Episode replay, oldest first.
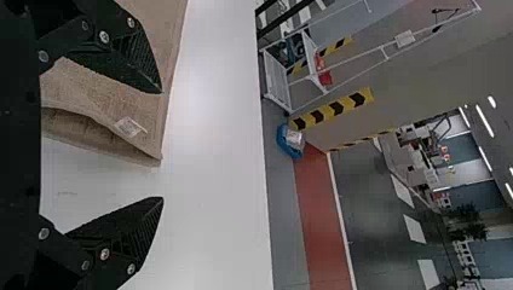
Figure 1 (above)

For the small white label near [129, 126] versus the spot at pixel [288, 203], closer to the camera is the small white label near [129, 126].
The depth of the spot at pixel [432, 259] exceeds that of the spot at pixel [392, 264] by 3.02 m.
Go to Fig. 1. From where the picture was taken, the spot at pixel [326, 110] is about 2.36 m away.
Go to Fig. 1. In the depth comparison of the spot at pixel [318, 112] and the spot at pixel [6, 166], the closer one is the spot at pixel [6, 166].
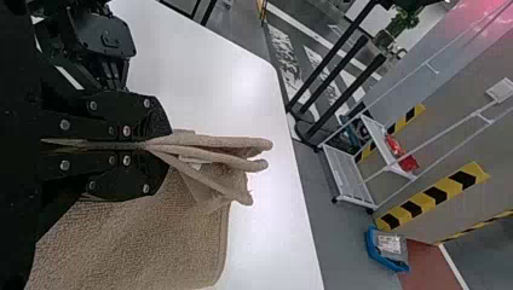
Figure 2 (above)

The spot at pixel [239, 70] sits 0.65 m from the camera.
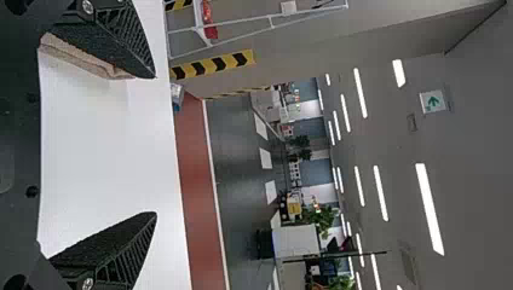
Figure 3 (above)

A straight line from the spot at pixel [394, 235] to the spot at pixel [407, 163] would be 2.10 m long.
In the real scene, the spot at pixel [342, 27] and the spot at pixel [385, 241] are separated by 6.01 m, point to point.
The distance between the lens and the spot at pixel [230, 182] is 3.91 m.
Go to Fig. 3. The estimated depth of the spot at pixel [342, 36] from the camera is 2.11 m.
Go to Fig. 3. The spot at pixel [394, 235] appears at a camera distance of 5.59 m.
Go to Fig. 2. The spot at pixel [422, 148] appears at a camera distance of 1.86 m.
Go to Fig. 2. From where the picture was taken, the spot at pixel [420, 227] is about 2.03 m away.
